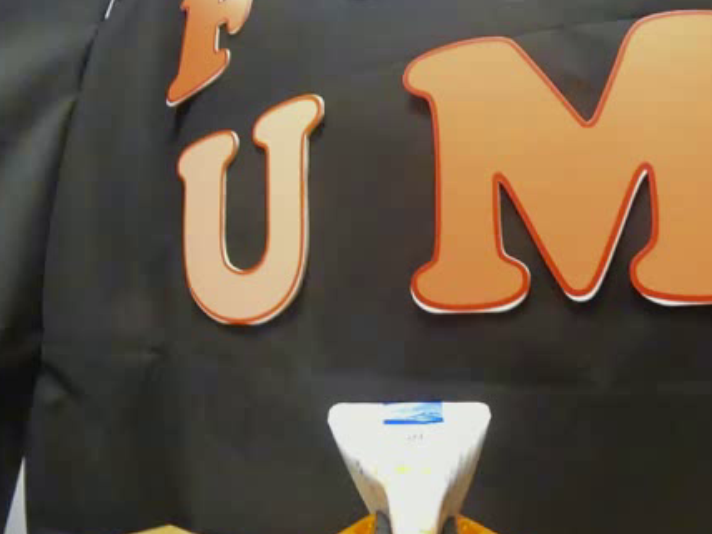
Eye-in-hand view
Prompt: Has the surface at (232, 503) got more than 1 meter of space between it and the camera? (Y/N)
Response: N

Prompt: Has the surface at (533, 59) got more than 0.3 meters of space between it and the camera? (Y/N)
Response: Y

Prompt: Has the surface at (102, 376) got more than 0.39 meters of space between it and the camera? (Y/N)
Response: Y

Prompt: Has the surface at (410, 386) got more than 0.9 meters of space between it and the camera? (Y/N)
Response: N

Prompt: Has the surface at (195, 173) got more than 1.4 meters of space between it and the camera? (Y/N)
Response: N

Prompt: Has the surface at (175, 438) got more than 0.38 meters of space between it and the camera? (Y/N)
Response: Y

